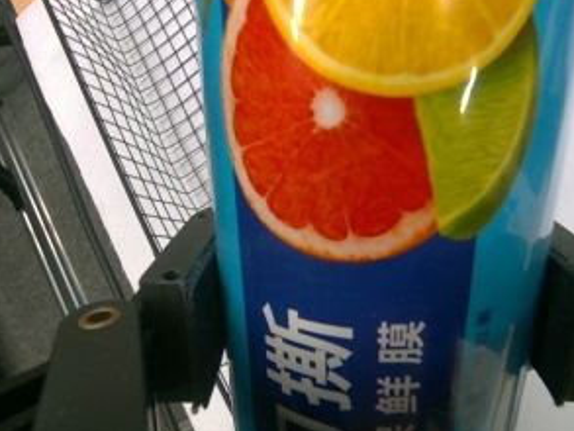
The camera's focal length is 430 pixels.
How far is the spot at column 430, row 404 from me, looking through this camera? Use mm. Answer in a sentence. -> From the lens, the spot at column 430, row 404 is about 65 mm away.
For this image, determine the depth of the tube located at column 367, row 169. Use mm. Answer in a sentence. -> The scene depth at the tube located at column 367, row 169 is 54 mm.
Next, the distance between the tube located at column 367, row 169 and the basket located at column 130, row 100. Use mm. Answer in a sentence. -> The actual distance between the tube located at column 367, row 169 and the basket located at column 130, row 100 is close to 292 mm.
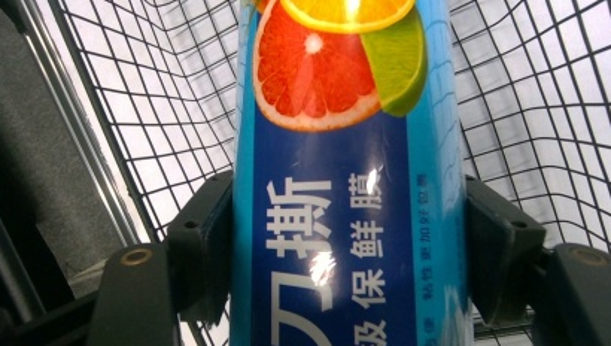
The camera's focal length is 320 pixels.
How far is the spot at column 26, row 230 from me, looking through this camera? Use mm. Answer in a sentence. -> From the lens, the spot at column 26, row 230 is about 1097 mm away.
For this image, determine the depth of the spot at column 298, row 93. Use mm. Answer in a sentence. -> The scene depth at the spot at column 298, row 93 is 61 mm.
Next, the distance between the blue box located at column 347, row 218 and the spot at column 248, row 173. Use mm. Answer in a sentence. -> The actual distance between the blue box located at column 347, row 218 and the spot at column 248, row 173 is close to 22 mm.
